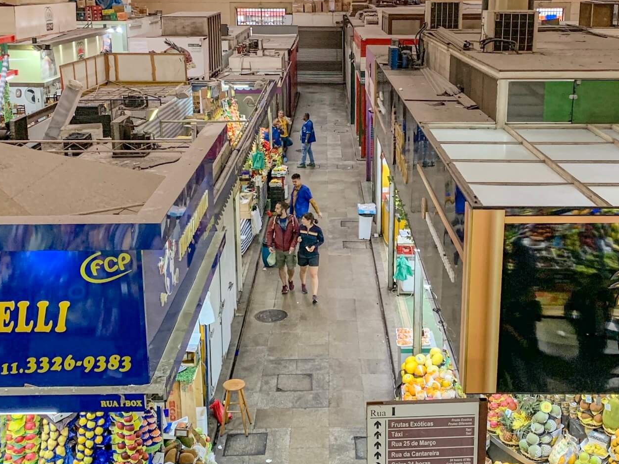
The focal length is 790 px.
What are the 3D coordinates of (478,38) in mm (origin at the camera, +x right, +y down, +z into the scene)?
(2477, -2839, 11329)

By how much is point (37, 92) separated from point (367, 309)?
7805mm

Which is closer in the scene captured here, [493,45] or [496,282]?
[496,282]

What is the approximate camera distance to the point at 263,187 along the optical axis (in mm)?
13715

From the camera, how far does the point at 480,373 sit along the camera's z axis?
15.2 ft

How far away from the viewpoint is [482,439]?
4.31 metres

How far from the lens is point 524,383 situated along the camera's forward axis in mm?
4669

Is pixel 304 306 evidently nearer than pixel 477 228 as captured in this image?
No

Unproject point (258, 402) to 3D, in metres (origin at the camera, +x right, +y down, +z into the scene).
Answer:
(-0.50, 1.69, 7.98)

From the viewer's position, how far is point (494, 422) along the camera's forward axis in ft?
20.6

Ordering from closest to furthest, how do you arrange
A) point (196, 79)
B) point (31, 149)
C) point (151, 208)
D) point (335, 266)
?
point (151, 208) < point (31, 149) < point (335, 266) < point (196, 79)

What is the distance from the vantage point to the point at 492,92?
7.38 m

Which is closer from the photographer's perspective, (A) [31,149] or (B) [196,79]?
(A) [31,149]

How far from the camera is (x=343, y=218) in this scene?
14.2 metres

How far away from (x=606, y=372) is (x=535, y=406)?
1712 millimetres

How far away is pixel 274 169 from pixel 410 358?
7.37 m

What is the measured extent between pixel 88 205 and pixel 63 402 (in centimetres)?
105

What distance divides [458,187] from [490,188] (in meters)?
0.21

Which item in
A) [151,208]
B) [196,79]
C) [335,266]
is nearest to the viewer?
[151,208]

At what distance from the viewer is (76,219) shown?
4.00 meters

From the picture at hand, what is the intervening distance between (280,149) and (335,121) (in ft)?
25.9

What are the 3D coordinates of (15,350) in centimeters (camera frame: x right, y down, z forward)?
(-153, 62, 423)

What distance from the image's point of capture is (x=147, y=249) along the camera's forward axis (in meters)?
4.07
